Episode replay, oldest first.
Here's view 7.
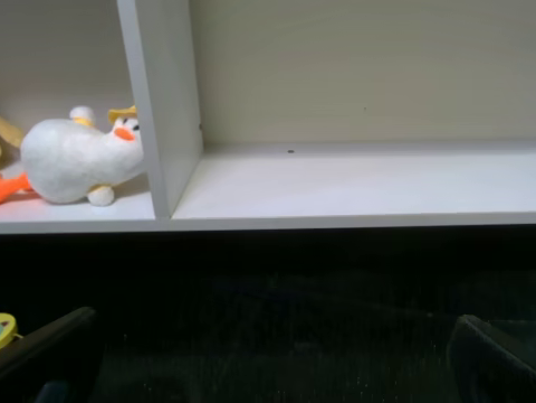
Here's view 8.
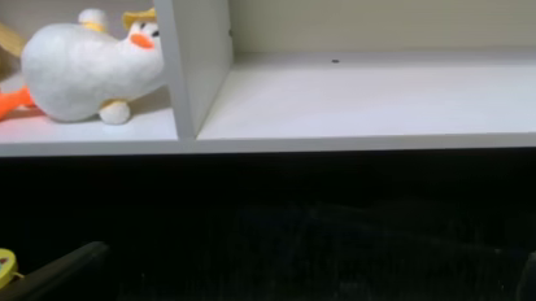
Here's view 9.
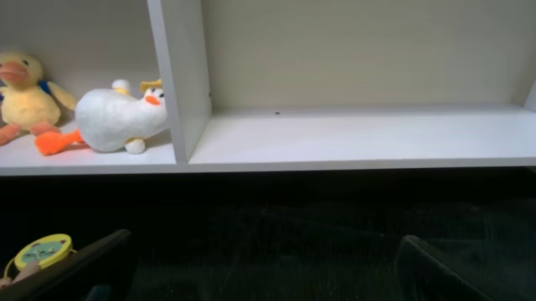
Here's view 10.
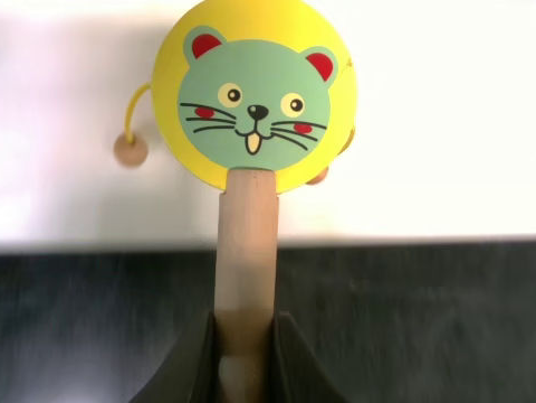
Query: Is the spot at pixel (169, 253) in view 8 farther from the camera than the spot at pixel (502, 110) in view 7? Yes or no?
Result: No
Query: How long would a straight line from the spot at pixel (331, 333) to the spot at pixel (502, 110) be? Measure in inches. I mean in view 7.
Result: 14.0 inches
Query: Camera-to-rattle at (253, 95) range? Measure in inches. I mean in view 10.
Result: 3.2 inches
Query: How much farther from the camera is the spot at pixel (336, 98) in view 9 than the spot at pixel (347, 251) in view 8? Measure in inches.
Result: 5.1 inches
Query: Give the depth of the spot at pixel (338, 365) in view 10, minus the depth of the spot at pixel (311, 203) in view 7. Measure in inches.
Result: -3.4 inches
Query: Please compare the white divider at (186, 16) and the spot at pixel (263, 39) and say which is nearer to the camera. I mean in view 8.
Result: The white divider at (186, 16)
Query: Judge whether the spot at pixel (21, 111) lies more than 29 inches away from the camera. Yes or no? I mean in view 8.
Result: No
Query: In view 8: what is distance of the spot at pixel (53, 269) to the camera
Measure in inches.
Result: 3.5 inches
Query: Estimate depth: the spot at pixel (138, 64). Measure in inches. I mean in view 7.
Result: 10.4 inches
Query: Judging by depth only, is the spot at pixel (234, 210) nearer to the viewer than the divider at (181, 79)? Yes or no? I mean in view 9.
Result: No
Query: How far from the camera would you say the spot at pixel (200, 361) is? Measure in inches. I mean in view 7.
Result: 11.7 inches
